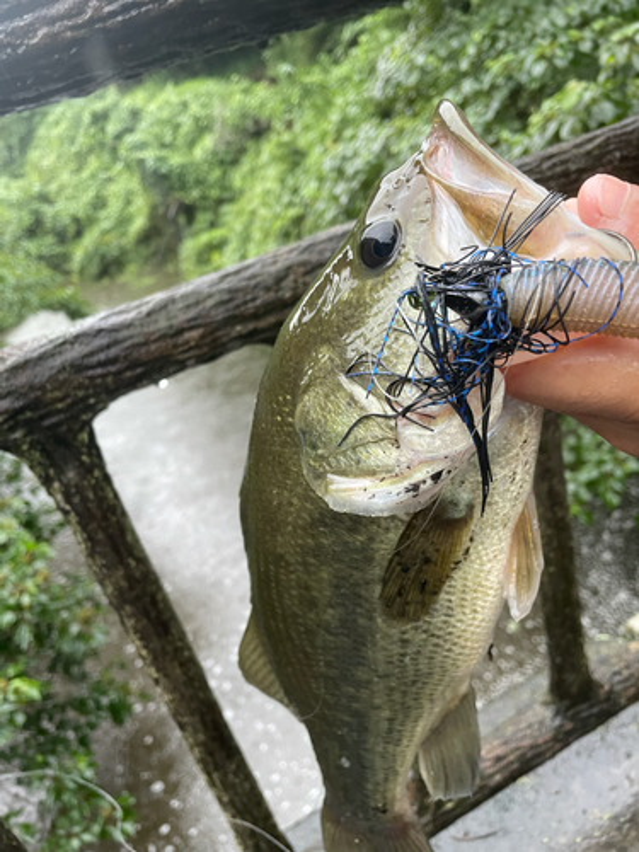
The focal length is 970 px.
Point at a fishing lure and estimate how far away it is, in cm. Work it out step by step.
Location: (489, 322)
Endpoints: (343, 438), (633, 264)
Span in the image = sqrt((633 - 343)^2 + (438 - 264)^2) = 338 px
True span ≈ 9.0 cm
Distance = focal length * true span / span in the image = 970 * 9.0 / 338 = 25.8 cm
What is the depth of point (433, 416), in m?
0.27
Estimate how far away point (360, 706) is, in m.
0.36
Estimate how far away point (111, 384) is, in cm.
35.0
